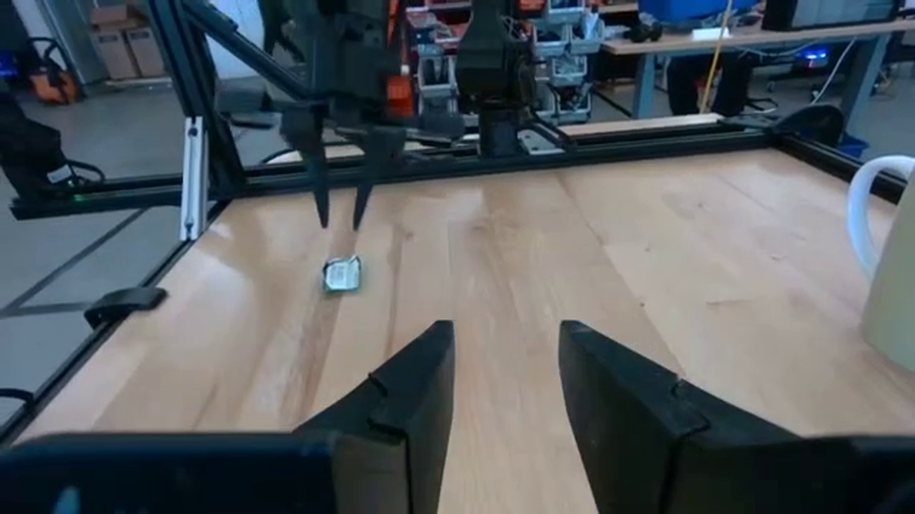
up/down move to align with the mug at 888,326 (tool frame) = down 8.1cm
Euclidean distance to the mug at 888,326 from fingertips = 30.6cm
